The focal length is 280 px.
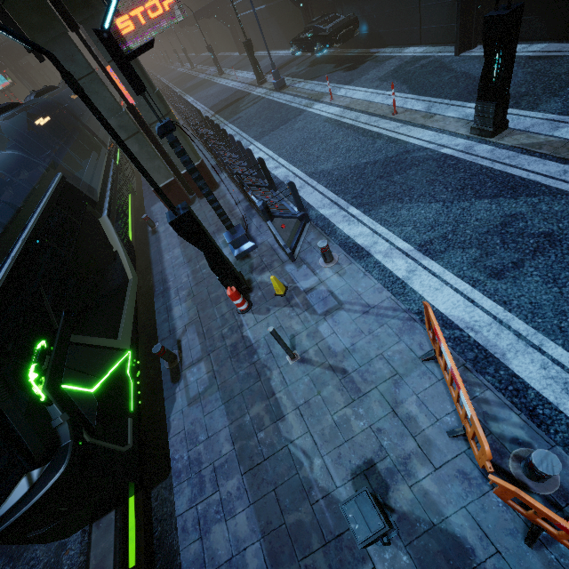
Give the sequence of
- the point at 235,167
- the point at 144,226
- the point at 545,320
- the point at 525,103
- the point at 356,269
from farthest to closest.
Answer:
the point at 144,226, the point at 235,167, the point at 525,103, the point at 356,269, the point at 545,320

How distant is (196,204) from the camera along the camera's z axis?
1140 centimetres

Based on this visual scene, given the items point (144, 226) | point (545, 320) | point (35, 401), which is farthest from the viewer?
point (144, 226)

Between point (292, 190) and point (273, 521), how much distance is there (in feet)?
21.4

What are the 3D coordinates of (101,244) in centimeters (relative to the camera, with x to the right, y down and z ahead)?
(-506, -110, 788)

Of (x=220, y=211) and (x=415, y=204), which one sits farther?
(x=220, y=211)

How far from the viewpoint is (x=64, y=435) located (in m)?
3.84

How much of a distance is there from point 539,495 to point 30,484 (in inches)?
239

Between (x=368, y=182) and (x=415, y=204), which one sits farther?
(x=368, y=182)

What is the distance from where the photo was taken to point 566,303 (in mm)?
4238

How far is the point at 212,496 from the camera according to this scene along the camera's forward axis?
14.4 feet

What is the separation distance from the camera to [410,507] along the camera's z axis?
11.4ft

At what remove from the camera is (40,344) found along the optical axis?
4152mm

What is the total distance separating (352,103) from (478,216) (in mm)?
8630

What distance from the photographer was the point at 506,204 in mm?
5758

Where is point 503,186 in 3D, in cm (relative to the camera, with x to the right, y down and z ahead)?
(469, -210, 609)

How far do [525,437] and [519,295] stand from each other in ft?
7.11

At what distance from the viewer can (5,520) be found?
3.45 metres

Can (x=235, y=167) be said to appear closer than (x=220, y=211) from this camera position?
No

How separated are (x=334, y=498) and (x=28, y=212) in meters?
7.53

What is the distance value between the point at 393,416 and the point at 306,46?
20249mm

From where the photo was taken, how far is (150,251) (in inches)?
407

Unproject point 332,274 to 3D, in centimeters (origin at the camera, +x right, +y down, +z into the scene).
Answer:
(108, -23, 634)
